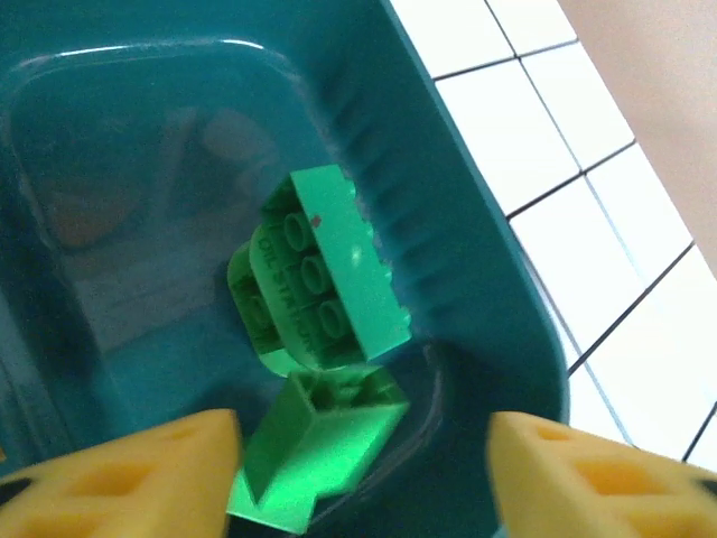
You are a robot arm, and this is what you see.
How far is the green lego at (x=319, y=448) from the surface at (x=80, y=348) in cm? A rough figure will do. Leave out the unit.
9
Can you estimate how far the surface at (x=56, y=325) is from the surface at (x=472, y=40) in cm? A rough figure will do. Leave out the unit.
30
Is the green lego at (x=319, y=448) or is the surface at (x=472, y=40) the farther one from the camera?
surface at (x=472, y=40)
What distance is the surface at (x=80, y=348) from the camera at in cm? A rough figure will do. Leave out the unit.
15
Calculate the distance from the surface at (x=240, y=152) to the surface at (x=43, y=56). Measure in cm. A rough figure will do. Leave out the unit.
8
